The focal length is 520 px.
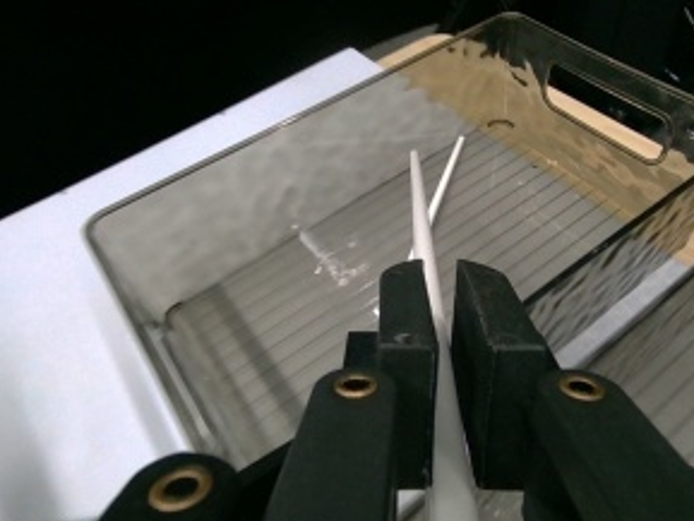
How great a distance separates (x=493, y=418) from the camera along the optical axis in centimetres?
7.2

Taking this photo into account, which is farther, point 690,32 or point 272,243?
point 690,32

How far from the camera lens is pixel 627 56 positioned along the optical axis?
3.688 ft

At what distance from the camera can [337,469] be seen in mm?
54

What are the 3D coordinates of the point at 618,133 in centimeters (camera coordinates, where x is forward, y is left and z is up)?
(31.8, -17.2, 8.1)

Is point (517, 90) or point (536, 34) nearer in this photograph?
point (536, 34)

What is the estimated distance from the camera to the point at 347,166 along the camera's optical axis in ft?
1.01

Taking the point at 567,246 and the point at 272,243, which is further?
the point at 272,243

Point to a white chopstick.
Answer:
(421, 222)

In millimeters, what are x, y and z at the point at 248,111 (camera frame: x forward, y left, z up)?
(405, 74, 113)

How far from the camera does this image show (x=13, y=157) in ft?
2.41

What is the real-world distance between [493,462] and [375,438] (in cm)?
2.4

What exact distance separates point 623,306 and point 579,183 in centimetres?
8.9

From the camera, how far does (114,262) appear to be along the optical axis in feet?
0.79

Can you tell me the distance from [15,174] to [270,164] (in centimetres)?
62.9

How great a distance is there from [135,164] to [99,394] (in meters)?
0.18

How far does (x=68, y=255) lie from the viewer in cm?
33.6

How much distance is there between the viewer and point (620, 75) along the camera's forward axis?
10.10 inches
